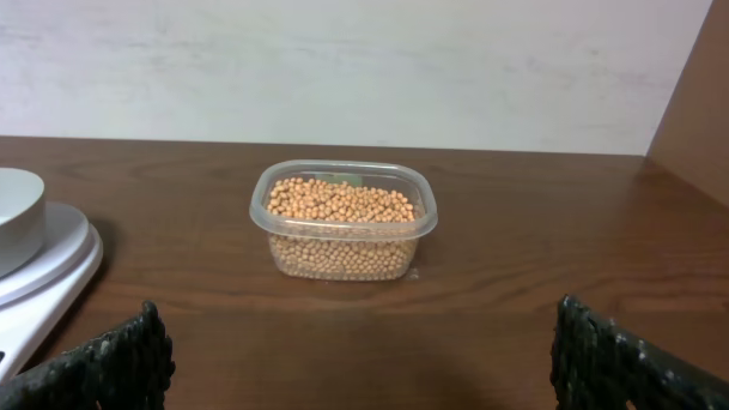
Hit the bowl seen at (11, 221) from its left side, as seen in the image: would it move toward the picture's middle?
yes

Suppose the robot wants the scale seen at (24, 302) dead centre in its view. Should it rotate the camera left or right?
left

